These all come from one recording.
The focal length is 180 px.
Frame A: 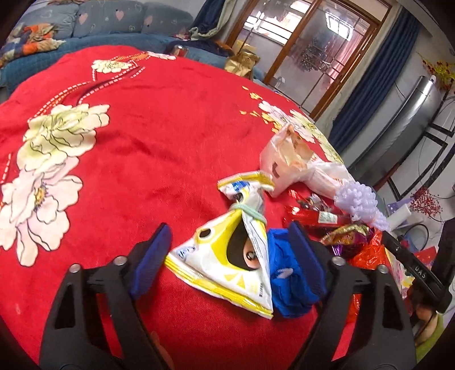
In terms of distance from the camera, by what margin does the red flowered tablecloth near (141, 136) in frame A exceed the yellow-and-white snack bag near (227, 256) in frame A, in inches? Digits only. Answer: 2.4
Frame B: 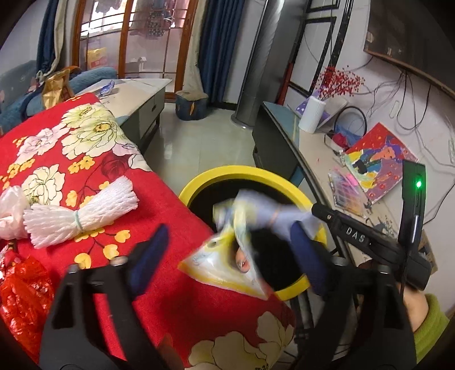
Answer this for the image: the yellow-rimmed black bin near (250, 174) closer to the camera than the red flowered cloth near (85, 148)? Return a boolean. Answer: false
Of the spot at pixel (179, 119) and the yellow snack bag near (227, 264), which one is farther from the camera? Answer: spot at pixel (179, 119)
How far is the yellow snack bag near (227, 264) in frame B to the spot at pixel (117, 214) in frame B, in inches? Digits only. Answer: 4.6
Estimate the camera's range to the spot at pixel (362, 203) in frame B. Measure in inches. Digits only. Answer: 19.5
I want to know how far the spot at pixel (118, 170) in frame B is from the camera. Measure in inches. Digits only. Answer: 8.0
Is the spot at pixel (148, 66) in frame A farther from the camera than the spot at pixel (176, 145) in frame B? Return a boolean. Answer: false
